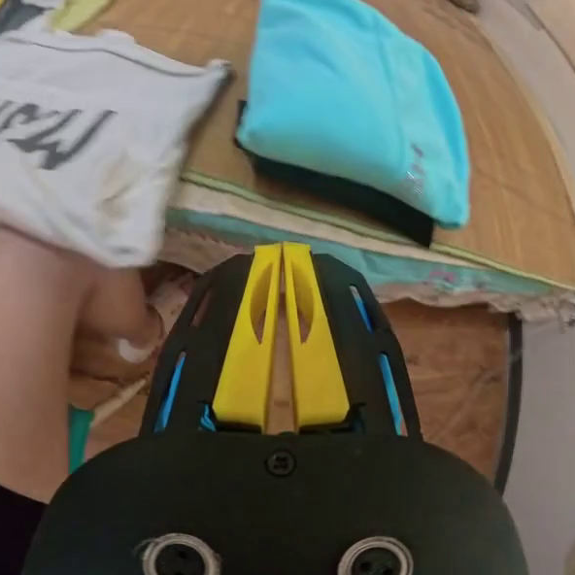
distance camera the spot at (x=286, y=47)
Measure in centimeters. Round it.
approx. 18 cm
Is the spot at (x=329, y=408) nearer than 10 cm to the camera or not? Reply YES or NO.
YES
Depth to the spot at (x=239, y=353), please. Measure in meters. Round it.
approx. 0.07 m
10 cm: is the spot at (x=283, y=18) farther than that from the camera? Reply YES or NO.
YES
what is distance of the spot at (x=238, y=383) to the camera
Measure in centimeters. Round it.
approx. 7 cm
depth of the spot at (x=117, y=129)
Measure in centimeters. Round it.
approx. 21 cm
